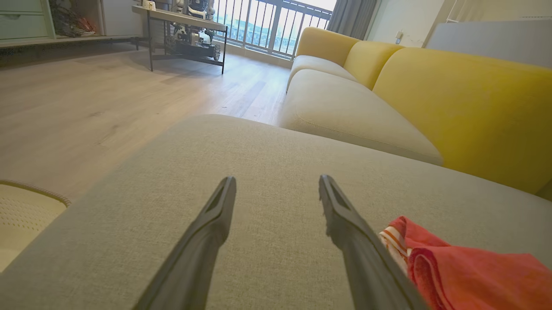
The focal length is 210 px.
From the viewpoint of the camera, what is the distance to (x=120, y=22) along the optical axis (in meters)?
1.968

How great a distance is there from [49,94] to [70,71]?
0.466 m

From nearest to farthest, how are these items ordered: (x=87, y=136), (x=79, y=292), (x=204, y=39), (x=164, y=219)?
(x=79, y=292) < (x=164, y=219) < (x=87, y=136) < (x=204, y=39)

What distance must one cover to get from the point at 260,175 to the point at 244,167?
0.028m

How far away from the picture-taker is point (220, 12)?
3550mm

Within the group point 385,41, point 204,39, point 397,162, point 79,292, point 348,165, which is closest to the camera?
point 79,292

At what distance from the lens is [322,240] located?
0.238 m

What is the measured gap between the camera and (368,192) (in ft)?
1.082

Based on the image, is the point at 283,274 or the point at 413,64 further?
the point at 413,64

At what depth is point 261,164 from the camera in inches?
13.27

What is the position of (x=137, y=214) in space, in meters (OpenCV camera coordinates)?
(-0.149, 0.054, 0.223)

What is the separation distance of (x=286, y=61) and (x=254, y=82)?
1.596 meters

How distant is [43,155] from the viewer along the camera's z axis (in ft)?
2.492

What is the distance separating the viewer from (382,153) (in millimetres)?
498

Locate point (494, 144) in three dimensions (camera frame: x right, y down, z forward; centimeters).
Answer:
(67.5, -6.4, 62.5)

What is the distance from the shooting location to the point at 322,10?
335.5 centimetres

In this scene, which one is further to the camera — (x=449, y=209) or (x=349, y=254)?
(x=449, y=209)

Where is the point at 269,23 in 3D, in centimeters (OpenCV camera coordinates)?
(-12.3, -241.7, 355.4)

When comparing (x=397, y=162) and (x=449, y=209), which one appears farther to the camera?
(x=397, y=162)

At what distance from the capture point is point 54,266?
16.9 cm

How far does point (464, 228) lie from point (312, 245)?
249 millimetres

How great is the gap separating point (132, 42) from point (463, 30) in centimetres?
322.2

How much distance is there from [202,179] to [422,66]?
1269 millimetres
